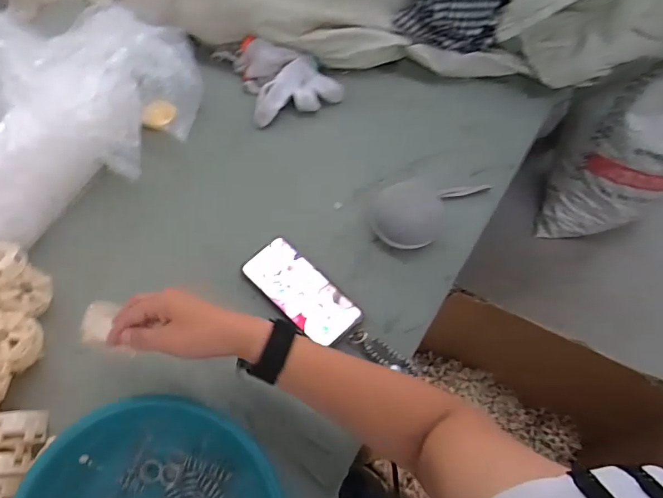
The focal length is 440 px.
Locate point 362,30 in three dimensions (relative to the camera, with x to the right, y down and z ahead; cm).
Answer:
(4.3, -36.0, 79.8)

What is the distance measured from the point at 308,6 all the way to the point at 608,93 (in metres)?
1.002

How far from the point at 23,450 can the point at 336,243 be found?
466 millimetres

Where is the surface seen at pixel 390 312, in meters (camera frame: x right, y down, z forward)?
(0.073, 0.088, 0.600)

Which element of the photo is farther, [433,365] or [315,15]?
[433,365]

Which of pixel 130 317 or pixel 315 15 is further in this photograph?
pixel 315 15

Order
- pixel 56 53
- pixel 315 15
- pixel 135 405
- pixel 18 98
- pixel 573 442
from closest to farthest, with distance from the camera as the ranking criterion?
1. pixel 135 405
2. pixel 18 98
3. pixel 56 53
4. pixel 315 15
5. pixel 573 442

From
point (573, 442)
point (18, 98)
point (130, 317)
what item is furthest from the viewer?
point (573, 442)

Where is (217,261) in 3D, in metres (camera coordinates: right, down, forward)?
(-0.169, 0.021, 0.625)

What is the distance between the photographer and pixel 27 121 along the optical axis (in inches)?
21.80

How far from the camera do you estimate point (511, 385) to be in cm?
119.8

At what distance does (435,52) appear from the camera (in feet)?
2.629

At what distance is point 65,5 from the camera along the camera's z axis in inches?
33.15

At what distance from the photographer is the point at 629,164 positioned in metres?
1.320

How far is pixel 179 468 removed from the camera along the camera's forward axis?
454mm

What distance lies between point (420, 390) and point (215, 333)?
7.36 inches

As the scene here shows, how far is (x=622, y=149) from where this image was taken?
1328 millimetres

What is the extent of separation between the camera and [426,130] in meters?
0.774

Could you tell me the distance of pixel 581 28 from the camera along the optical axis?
776 millimetres

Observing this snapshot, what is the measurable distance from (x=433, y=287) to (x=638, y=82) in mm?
1048

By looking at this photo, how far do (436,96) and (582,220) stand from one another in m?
0.870

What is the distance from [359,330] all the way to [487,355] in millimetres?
726

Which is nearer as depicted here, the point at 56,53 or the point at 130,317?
the point at 130,317
